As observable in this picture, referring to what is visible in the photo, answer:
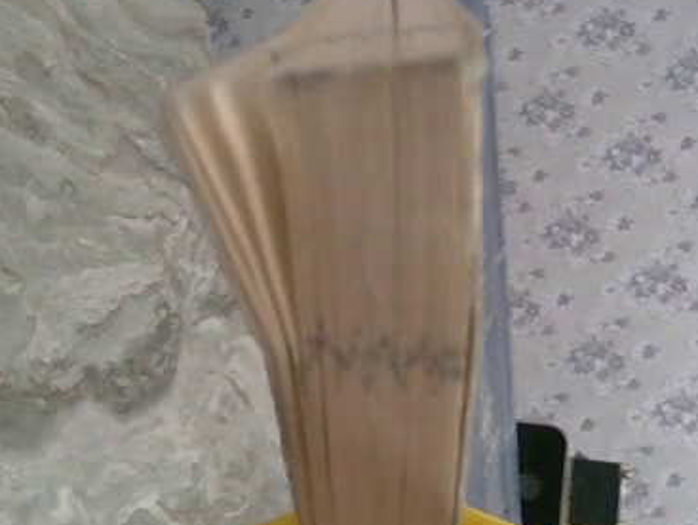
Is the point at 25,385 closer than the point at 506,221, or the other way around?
the point at 25,385

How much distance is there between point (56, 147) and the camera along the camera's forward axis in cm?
47.8

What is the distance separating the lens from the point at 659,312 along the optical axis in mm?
623

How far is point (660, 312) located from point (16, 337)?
49.3 cm

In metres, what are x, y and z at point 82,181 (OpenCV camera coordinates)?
(-0.177, -0.054, 0.498)

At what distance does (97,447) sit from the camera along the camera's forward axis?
1.551 ft

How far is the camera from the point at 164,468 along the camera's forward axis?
0.53 metres

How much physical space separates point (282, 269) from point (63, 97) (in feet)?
1.61

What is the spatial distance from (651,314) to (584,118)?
17.7cm

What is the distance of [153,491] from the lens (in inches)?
20.31

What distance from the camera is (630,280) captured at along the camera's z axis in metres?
0.63

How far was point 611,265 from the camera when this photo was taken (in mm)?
637

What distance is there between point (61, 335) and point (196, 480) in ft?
0.56

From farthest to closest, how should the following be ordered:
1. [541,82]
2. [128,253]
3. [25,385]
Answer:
[541,82] → [128,253] → [25,385]

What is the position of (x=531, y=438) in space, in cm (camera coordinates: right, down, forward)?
(6.3, 6.0, 25.5)

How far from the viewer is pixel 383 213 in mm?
48

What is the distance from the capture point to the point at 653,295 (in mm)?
625

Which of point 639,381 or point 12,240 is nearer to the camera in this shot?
point 12,240

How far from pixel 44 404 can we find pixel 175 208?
0.700ft

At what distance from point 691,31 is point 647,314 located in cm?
24.0

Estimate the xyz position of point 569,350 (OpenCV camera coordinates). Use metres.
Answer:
(0.193, 0.077, 0.648)

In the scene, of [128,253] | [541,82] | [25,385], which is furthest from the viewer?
[541,82]
